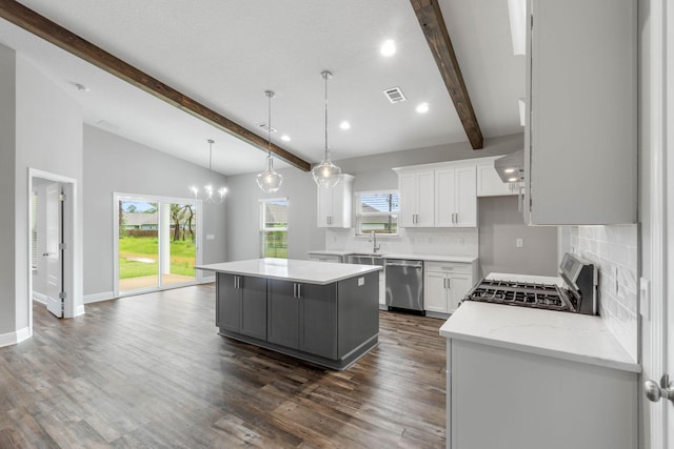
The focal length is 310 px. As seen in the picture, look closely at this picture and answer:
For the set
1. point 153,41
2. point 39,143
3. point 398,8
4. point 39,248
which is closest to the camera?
point 398,8

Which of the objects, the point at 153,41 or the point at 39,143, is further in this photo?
the point at 39,143

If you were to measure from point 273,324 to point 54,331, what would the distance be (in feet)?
10.4

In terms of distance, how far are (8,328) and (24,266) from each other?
73cm

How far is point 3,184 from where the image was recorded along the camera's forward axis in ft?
11.7

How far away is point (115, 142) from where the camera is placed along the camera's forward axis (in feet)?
19.9

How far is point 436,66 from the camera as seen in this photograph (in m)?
3.34

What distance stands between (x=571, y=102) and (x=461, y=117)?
9.98ft

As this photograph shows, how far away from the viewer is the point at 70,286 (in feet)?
15.6

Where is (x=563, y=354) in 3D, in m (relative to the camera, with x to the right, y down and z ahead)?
(0.88, 0.51, 1.20)

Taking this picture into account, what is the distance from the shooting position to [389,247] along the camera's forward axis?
5.75 m

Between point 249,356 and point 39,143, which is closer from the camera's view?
point 249,356

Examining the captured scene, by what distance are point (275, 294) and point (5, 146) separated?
359 cm

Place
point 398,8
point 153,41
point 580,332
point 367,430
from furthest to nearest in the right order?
1. point 153,41
2. point 398,8
3. point 367,430
4. point 580,332

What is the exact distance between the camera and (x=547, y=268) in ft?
14.6

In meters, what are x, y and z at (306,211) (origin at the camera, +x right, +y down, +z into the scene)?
(-0.67, -0.28, 6.94)

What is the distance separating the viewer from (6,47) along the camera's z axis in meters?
3.54

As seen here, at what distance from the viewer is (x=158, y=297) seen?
247 inches

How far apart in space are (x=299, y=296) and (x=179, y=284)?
5291 millimetres

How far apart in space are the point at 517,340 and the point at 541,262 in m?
3.87

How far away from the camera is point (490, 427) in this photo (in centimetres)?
135

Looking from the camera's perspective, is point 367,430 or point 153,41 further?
point 153,41

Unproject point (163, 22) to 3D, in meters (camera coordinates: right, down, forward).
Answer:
(-1.69, -1.98, 3.02)
